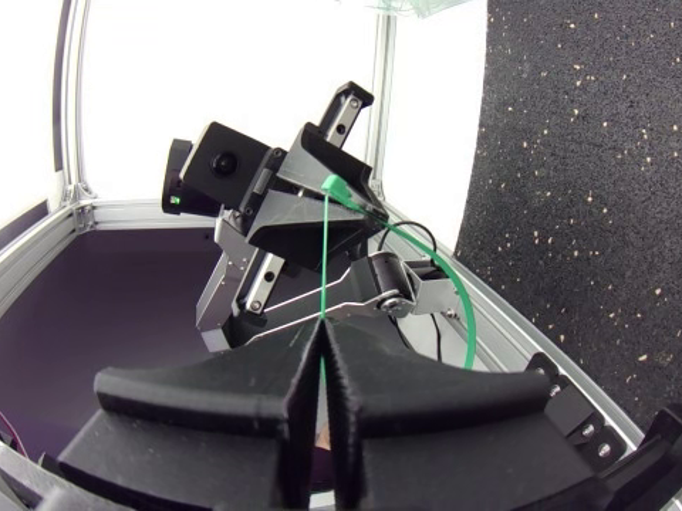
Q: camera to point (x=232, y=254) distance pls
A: Looks like 0.269m.
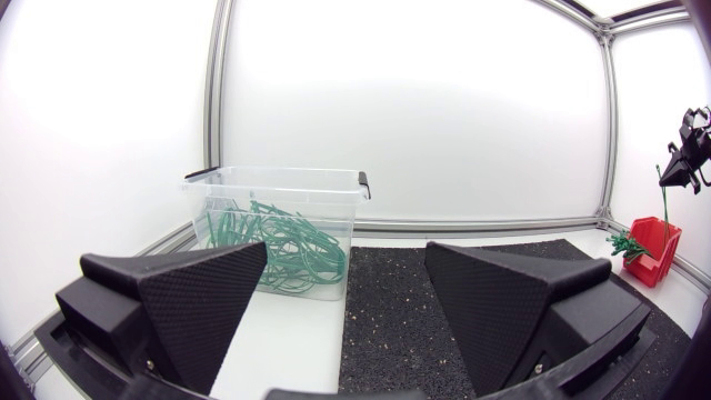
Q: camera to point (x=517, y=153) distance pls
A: Looks like 0.593m.
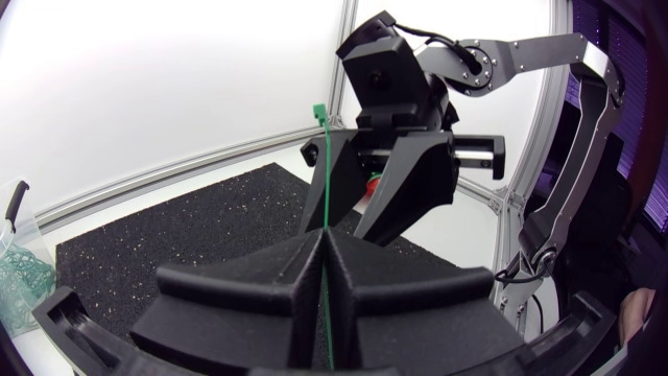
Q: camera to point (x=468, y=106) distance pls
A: Looks like 0.603m.
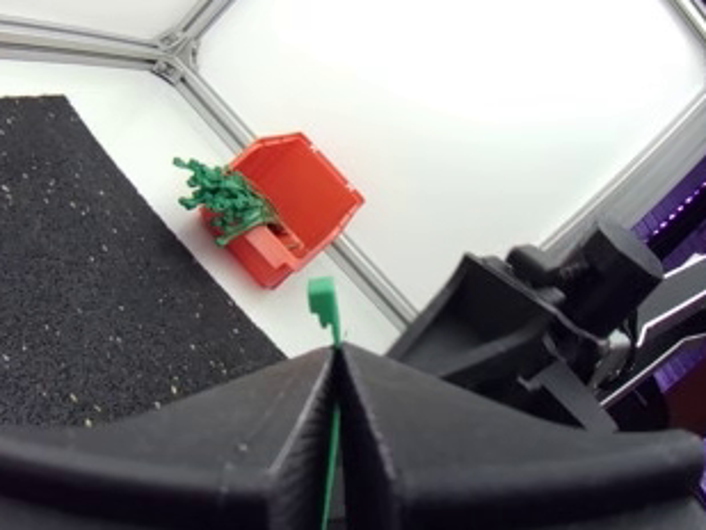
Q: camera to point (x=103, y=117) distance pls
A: Looks like 0.577m.
